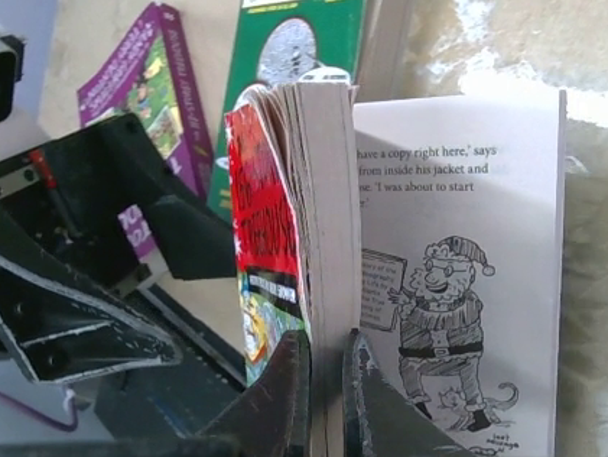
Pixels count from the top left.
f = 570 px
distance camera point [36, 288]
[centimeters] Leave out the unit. 26.0
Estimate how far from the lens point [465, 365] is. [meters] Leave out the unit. 0.197
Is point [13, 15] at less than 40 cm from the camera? No
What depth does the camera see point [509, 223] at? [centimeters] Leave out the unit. 18.7
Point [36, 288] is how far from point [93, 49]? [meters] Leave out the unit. 0.419
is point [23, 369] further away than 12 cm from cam Yes
